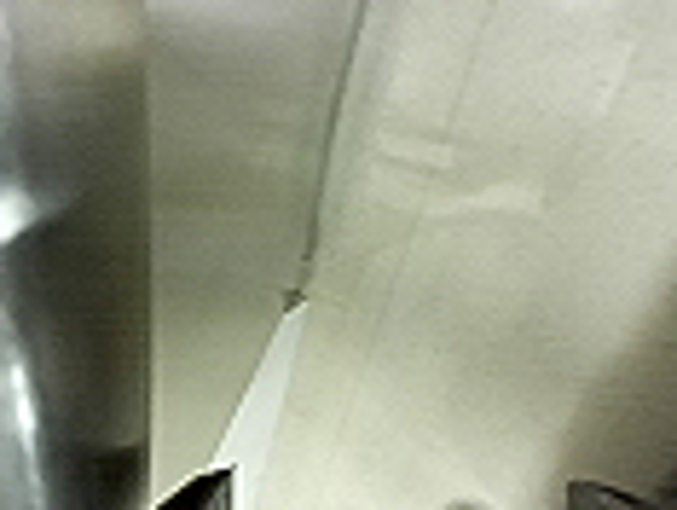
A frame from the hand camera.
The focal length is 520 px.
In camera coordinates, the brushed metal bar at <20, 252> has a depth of 103 mm.
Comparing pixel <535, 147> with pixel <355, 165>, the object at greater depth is pixel <355, 165>.
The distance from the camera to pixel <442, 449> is 955 mm.
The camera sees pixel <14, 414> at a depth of 114 mm.
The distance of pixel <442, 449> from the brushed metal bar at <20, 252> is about 957 mm.
